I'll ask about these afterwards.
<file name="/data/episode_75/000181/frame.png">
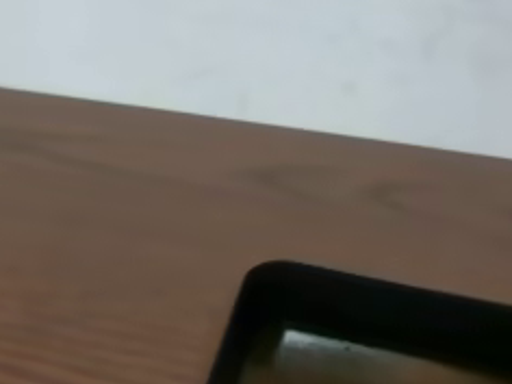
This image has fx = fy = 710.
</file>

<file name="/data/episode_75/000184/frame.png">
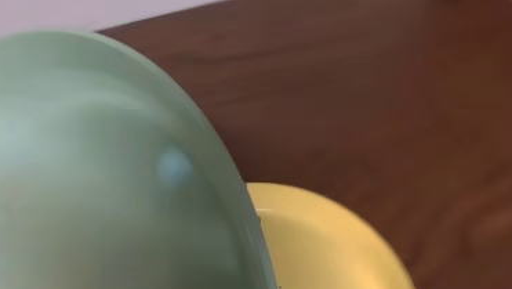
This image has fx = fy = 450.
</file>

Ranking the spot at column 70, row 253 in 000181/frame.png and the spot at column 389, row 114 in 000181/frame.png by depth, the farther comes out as the spot at column 389, row 114 in 000181/frame.png.
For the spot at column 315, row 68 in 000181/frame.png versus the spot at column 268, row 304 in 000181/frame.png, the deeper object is the spot at column 315, row 68 in 000181/frame.png.
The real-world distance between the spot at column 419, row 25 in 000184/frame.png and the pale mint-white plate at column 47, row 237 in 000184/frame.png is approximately 47 cm.
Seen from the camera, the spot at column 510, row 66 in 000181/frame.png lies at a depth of 57 cm.
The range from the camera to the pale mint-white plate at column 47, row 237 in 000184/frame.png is 12 cm.
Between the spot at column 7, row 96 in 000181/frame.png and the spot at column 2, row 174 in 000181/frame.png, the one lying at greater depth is the spot at column 7, row 96 in 000181/frame.png.
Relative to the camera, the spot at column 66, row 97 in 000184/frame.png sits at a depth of 12 cm.
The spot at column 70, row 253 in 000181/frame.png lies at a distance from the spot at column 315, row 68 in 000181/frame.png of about 27 cm.
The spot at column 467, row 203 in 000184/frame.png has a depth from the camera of 33 cm.
